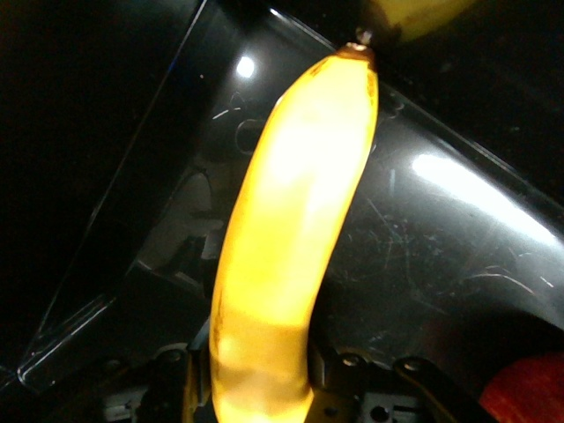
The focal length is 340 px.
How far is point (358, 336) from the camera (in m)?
0.156
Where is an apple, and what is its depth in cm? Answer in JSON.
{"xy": [525, 392], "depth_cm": 13.0}
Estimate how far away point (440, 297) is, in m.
0.148
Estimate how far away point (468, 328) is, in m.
0.150
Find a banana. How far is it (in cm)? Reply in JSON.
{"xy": [310, 156], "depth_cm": 10.0}
